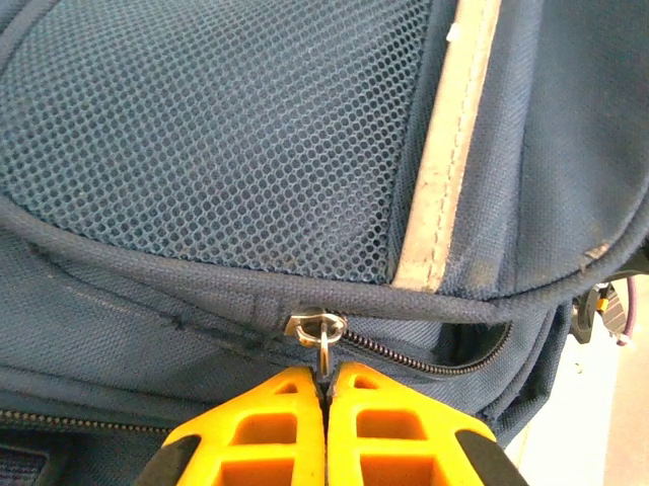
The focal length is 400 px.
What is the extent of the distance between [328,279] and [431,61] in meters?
0.057

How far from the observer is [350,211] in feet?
0.271

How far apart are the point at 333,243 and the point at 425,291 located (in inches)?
0.81

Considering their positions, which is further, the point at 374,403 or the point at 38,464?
the point at 38,464

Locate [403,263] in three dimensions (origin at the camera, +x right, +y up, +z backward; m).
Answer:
(0.017, -0.005, -0.080)

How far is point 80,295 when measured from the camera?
83mm

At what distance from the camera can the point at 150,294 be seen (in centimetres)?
8.5

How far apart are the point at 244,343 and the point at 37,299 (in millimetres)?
45

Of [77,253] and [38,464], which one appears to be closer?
[77,253]

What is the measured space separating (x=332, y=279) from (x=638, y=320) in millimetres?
528

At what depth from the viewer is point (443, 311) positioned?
7.6 centimetres

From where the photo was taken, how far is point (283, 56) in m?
0.089

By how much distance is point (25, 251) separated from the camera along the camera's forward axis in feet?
0.259

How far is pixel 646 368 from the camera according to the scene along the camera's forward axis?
0.421 meters

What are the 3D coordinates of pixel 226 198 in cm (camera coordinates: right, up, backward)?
(-1.9, 0.8, -7.9)

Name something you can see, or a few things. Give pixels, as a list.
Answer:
- small metal zipper ring (325, 343)

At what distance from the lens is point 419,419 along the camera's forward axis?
6.7 cm
